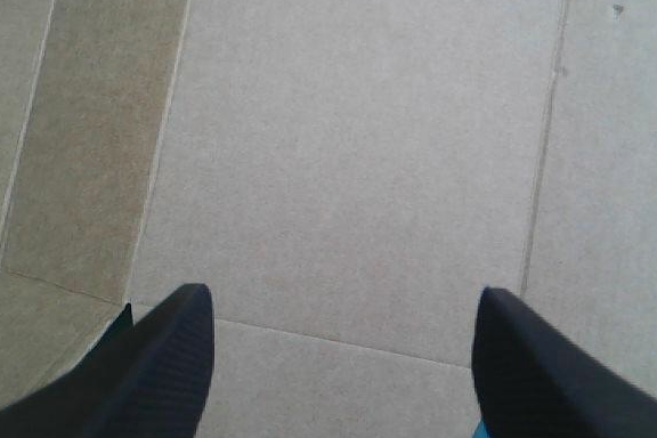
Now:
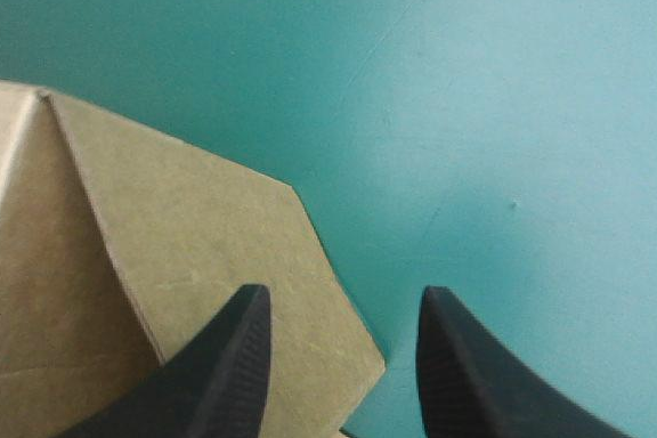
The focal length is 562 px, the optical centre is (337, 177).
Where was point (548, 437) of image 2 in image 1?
on the gripper
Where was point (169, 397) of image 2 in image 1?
on the gripper
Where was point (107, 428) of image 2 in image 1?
on the gripper
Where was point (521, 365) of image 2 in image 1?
on the gripper
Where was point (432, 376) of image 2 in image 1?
on the gripper
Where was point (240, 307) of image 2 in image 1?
on the gripper
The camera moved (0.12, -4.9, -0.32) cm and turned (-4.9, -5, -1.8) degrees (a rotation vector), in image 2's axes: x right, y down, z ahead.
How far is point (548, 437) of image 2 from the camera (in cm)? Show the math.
Match in image 1: it moves with the camera, so can't triangulate
Estimated depth: about 6.8 cm
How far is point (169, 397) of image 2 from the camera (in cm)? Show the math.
Match in image 1: it moves with the camera, so can't triangulate
Estimated depth: about 7.7 cm
